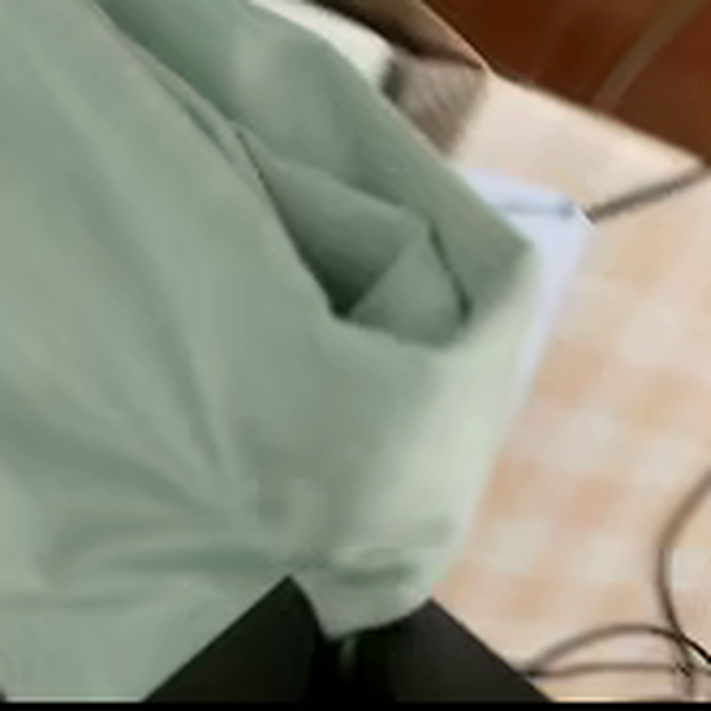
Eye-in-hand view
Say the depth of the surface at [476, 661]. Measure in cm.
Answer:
14.6
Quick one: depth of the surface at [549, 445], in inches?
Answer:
15.7
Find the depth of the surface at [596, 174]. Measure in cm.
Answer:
33.8
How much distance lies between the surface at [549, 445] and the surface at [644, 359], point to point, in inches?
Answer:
2.0
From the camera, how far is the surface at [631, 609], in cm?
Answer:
47.9
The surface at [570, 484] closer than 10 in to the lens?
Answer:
No.
